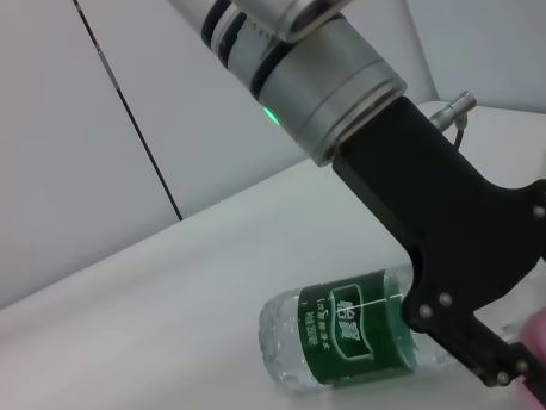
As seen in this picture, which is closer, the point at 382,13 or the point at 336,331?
the point at 336,331

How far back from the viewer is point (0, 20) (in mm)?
765

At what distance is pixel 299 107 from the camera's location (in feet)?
1.01

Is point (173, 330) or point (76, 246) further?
point (76, 246)

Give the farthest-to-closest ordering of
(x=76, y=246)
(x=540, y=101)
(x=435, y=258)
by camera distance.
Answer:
(x=76, y=246) → (x=540, y=101) → (x=435, y=258)

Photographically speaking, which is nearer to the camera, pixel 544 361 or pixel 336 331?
pixel 544 361

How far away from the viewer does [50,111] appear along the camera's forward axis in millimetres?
801

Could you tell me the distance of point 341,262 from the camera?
0.60 metres

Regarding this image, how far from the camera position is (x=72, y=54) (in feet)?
2.61

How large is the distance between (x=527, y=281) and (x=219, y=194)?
0.49 meters

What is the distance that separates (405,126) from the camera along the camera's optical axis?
30.6cm

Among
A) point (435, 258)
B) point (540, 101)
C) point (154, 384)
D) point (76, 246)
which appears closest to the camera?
point (435, 258)

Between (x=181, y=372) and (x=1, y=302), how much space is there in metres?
0.38

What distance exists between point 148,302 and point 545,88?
0.45 meters

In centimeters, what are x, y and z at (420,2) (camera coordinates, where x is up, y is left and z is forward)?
(24.2, -17.6, 84.9)

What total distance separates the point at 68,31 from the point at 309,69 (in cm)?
55.0

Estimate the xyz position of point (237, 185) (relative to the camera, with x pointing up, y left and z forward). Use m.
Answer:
(0.024, 0.043, 0.890)

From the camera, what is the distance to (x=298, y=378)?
0.43 meters

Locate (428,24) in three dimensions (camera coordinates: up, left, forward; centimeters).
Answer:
(21.8, -18.7, 85.6)

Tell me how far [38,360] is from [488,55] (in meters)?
0.55

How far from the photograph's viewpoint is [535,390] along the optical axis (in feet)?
1.01

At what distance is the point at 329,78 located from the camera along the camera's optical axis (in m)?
0.30

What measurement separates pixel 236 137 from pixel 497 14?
1.087ft
